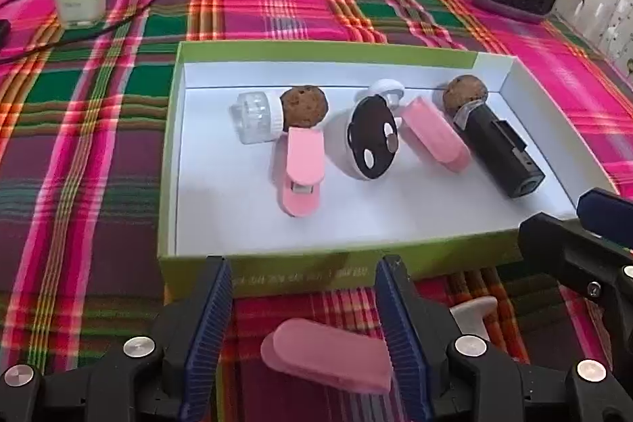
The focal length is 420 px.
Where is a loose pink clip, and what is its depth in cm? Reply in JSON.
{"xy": [327, 358], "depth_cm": 13.2}
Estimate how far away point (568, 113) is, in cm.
30.3
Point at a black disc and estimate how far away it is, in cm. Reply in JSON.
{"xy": [374, 137], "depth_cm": 21.6}
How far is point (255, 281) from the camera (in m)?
0.16
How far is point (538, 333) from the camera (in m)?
0.17
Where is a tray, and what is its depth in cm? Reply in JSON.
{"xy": [344, 272], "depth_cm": 16.2}
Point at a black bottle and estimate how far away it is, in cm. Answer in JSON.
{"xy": [496, 147], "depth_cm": 22.7}
